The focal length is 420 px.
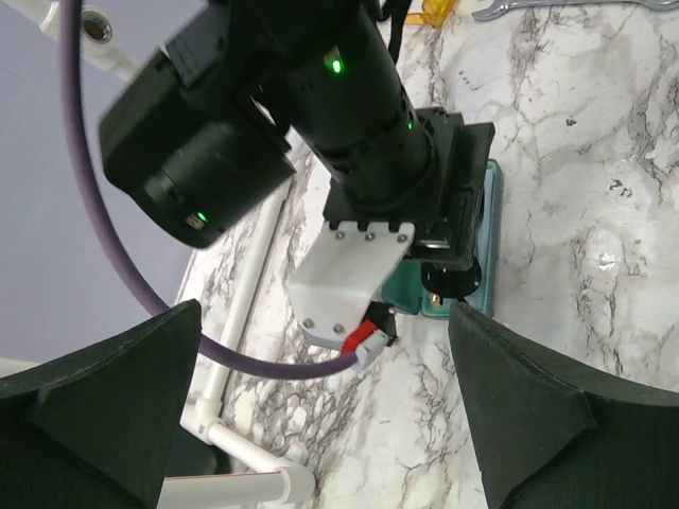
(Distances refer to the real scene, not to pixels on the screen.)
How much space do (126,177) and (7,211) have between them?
529mm

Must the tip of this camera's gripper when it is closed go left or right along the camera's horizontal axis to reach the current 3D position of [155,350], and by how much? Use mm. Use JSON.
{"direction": "left", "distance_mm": 44}

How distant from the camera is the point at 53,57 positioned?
1.875 feet

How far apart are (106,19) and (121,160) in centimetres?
33.0

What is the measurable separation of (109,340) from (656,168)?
39.9 centimetres

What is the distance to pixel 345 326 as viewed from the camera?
0.728 ft

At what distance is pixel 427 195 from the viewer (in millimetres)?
233

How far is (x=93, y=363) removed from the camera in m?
0.089

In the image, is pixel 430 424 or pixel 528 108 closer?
pixel 430 424

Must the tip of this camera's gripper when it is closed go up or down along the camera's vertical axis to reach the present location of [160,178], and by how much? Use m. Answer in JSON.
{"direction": "up", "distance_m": 0.052}

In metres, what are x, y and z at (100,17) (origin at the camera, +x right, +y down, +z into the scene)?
(-0.231, -0.230, 0.391)

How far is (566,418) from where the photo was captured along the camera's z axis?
0.072 metres

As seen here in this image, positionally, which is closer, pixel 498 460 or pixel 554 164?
pixel 498 460

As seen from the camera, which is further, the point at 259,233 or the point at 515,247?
the point at 259,233

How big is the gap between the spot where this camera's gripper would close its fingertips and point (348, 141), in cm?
8.6

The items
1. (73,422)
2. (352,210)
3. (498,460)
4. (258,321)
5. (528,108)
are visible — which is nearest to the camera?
(73,422)

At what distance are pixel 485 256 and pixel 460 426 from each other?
0.506ft

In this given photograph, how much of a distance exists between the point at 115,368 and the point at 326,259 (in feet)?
0.506

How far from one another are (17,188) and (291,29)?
594mm

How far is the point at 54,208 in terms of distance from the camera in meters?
0.591

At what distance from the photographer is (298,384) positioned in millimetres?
496

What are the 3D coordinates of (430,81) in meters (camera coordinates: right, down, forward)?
(0.109, -0.223, 0.516)

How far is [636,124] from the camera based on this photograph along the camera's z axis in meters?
0.353

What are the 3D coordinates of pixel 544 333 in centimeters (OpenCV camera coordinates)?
(16.9, 6.2, 34.7)

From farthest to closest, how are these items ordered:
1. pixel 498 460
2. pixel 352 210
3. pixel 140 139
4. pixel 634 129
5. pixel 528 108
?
pixel 528 108
pixel 634 129
pixel 352 210
pixel 140 139
pixel 498 460

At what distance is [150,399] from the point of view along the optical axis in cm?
10.9

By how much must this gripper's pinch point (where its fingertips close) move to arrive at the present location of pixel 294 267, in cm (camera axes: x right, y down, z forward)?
(-5.9, -0.8, 41.6)
